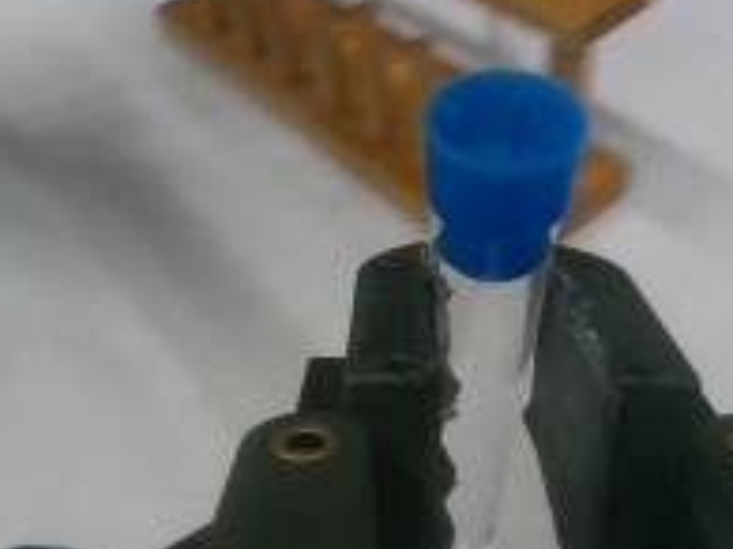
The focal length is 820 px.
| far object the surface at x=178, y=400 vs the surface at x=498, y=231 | surface at x=178, y=400 |
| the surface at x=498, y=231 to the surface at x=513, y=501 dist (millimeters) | 171 |
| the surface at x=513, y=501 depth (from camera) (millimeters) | 225 |
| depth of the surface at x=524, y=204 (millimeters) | 67 |
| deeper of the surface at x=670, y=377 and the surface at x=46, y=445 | surface at x=46, y=445 |
